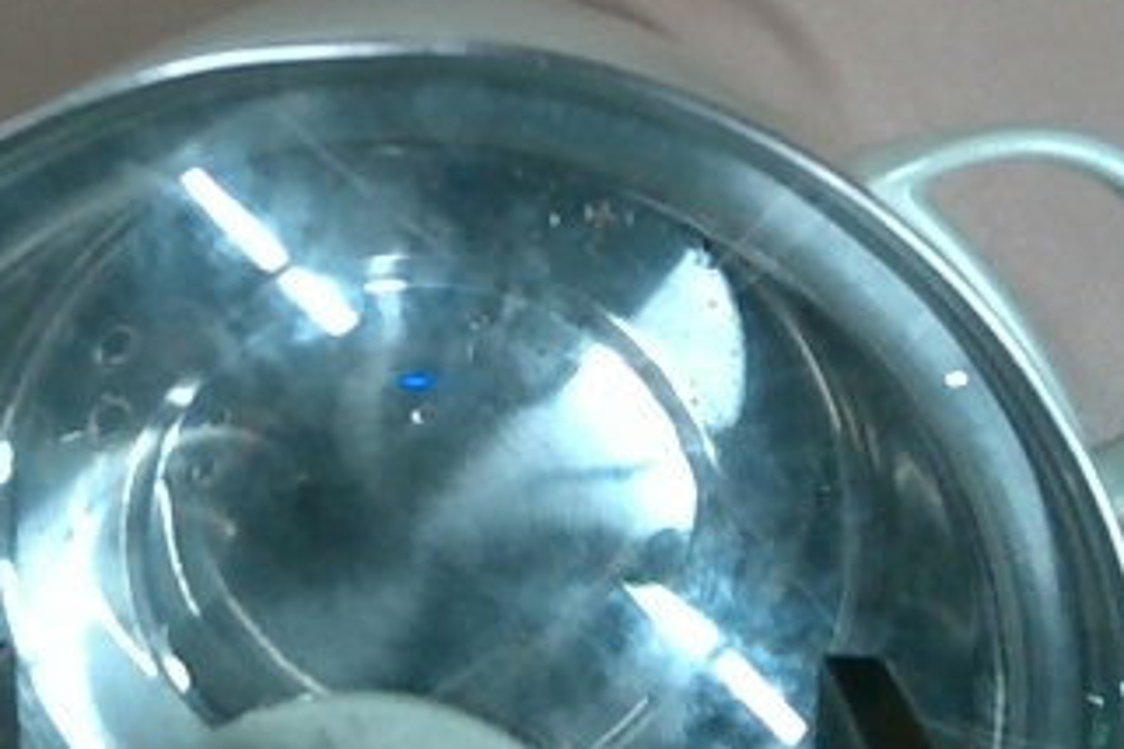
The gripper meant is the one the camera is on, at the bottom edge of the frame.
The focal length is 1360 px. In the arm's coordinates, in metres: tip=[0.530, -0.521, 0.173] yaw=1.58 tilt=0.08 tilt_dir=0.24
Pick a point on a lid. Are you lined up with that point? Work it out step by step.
Lid: pixel (488, 383)
Spot straight below the gripper: (438, 491)
Offset right in the image: about 0.009 m
Offset up in the image: about 0.020 m
Image right, in the arm's axes = (cos(yaw), sin(yaw)) = (cos(1.58), sin(1.58)) = (-0.009, 1.000)
Image up, in the arm's axes = (-sin(yaw), cos(yaw)) = (-1.000, -0.009)
Move = offset right * image right + offset up * image up = 0.009 * (-0.009, 1.000) + 0.020 * (-1.000, -0.009) = (-0.020, 0.009) m
New position = tip + move = (0.530, -0.521) + (-0.020, 0.009) = (0.510, -0.512) m
Length of the move = sqrt((-0.020)^2 + 0.009^2) = 0.022 m
Lined up (within 0.02 m)? 0.022 >= 0.02, so no
